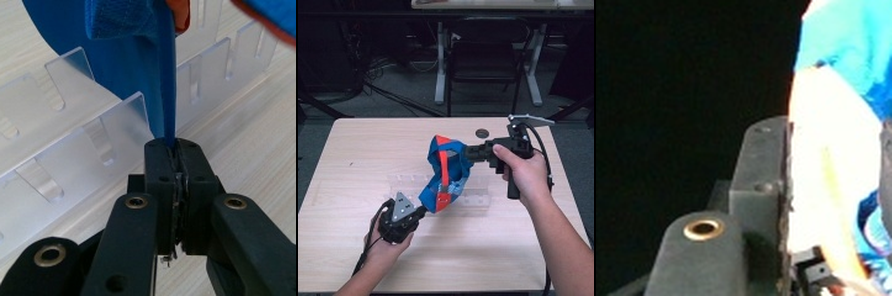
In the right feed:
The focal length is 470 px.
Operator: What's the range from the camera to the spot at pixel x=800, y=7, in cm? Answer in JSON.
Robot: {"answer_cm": 123.6}
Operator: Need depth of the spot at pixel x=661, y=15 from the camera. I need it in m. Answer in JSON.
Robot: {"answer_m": 1.134}
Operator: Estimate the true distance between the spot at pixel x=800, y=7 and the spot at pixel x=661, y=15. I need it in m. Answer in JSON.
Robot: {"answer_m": 0.370}
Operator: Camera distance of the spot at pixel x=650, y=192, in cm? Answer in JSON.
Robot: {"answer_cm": 122.5}
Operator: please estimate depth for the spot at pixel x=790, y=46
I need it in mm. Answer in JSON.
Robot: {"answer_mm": 1254}
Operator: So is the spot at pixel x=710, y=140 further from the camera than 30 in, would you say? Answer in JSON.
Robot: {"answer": true}
